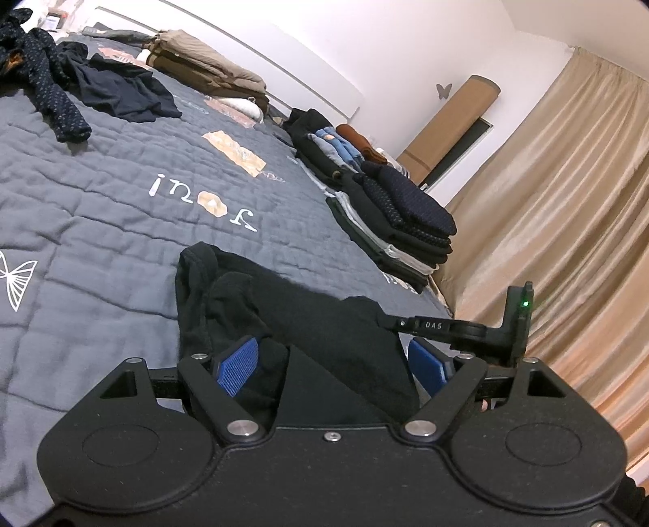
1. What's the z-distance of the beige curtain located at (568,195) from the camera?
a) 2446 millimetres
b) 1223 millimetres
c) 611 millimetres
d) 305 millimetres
b)
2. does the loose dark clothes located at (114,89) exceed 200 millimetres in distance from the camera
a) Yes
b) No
a)
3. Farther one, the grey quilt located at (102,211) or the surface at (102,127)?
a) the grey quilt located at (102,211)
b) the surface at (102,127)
b)
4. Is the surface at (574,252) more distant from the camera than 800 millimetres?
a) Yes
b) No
a)
